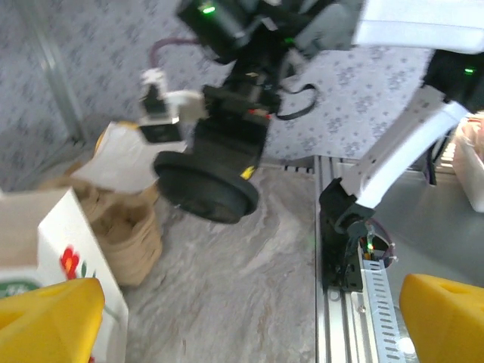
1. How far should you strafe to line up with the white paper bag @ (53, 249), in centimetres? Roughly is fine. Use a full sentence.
Lining my fingers up with the white paper bag @ (53, 249) takes a sideways move of 19 cm left.
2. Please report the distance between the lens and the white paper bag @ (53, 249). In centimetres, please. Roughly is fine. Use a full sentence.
The distance from the camera to the white paper bag @ (53, 249) is 29 cm.
